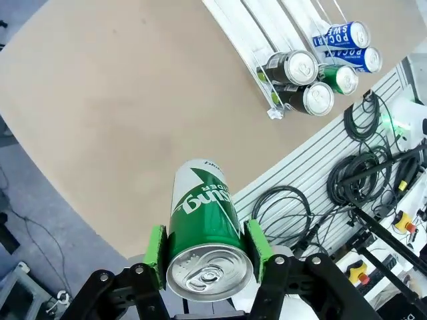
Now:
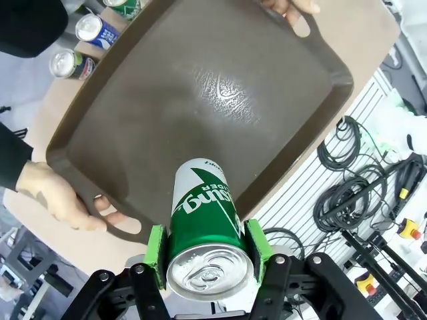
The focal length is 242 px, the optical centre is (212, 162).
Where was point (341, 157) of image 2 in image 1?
[362, 128]
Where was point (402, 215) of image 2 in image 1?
[399, 206]
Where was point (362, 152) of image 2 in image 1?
[378, 131]
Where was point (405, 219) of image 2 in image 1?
[401, 211]
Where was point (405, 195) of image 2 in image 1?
[404, 187]
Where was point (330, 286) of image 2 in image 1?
on the gripper
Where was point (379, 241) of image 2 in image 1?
[376, 227]
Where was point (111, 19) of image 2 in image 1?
out of view
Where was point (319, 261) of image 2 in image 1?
on the gripper
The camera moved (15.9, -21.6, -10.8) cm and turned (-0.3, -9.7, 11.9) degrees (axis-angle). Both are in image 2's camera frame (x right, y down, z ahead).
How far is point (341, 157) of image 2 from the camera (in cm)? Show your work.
Same point in image 1: (362, 128)
Lens distortion: too large to triangulate
Depth by eye ≈ 72.3 cm
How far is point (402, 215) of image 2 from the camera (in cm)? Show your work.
Same point in image 1: (399, 206)
Lens distortion: too large to triangulate
Depth by eye ≈ 76.5 cm
